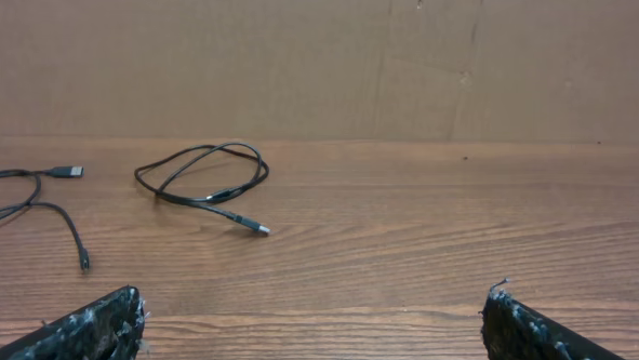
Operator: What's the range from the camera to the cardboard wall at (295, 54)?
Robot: 56.0 cm
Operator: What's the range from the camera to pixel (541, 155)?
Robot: 61.2 cm
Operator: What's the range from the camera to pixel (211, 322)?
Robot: 28.4 cm
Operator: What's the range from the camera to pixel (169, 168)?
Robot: 51.0 cm
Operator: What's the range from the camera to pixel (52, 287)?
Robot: 30.8 cm
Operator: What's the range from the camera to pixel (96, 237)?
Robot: 36.8 cm
